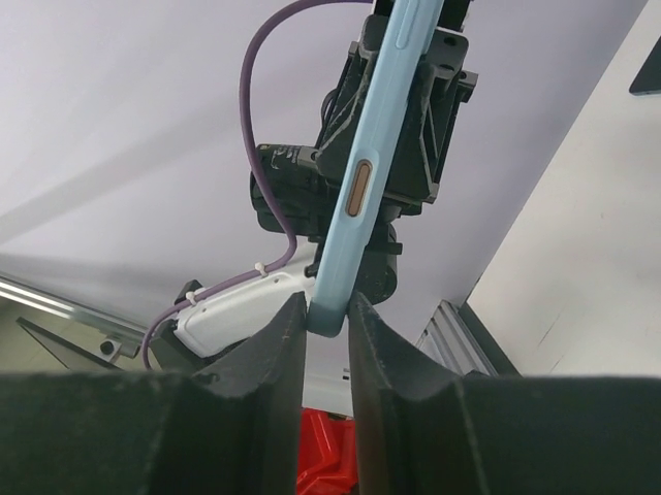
Give me the range from the camera to pixel (243, 200).
a) 1.383 m
b) 0.714 m
b

Looking at this photo, what's the depth of the case at (370, 165)?
a) 0.275 m
b) 0.130 m
b

Tell me the distance from the viewpoint to pixel (569, 284).
a) 0.285 m
b) 0.493 m
b

Need depth of pixel (172, 343) from the camera.
a) 0.216 m
b) 0.749 m
c) 0.402 m
d) 1.396 m
c

Can you estimate how far pixel (90, 58) is from the case at (370, 165)?
a) 2.944 m
b) 1.433 m
c) 0.698 m
d) 6.047 m
c

From the camera's viewpoint, is pixel (385, 356) closer in than pixel (313, 123)?
a) Yes
b) No
a

Estimate how far pixel (172, 343) lies from pixel (226, 114) in the physical scene.
a) 0.957 m
b) 0.414 m
c) 0.629 m
b

